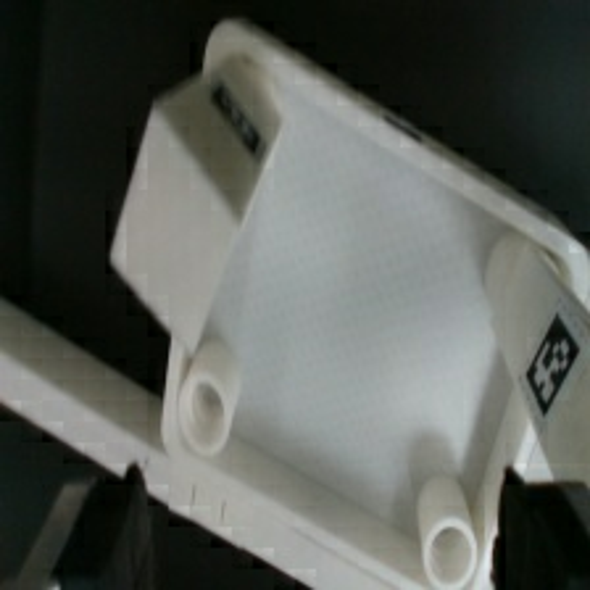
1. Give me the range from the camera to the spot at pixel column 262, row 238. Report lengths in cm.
26 centimetres, roughly.
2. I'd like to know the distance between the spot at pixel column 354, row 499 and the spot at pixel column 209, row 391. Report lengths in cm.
I get 11 centimetres.
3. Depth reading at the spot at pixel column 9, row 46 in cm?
Its depth is about 25 centimetres.
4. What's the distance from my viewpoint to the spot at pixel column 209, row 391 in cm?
Around 28 centimetres.
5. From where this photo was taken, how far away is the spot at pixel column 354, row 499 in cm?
Somewhere near 29 centimetres.
